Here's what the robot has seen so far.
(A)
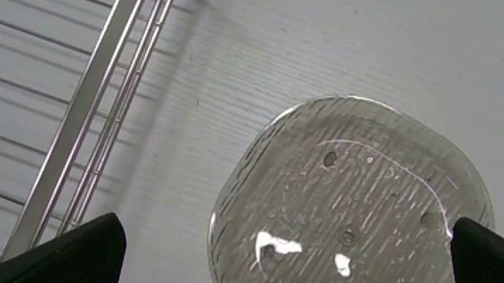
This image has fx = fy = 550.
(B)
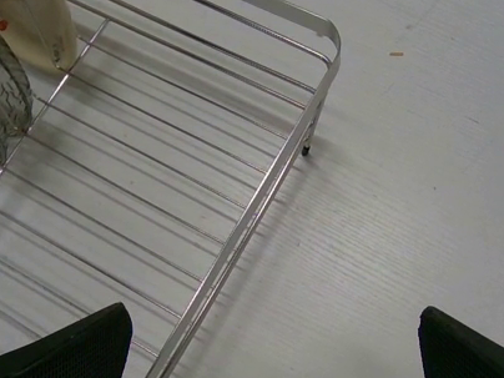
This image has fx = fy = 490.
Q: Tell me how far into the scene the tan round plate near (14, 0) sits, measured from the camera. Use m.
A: About 0.360 meters.
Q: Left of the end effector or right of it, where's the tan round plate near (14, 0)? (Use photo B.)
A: Left.
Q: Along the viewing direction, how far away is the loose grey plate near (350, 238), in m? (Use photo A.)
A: About 0.316 meters.
